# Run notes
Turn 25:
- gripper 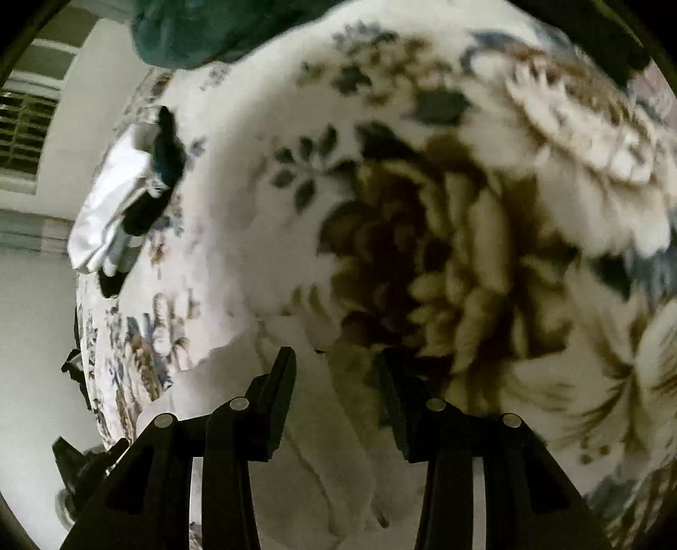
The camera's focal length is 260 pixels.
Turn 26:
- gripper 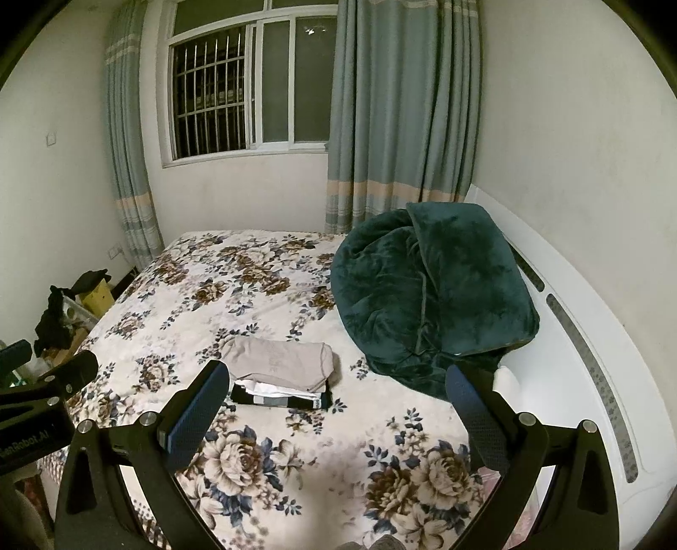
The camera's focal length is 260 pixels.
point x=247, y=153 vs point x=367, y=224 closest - Point x=367, y=224
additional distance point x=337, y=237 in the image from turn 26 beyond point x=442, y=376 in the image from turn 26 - 32.3 inches
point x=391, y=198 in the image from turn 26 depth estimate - 65.5 inches
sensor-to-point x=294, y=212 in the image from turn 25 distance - 7.6 inches
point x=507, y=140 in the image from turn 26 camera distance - 38.7 inches
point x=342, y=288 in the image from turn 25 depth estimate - 6.6 inches
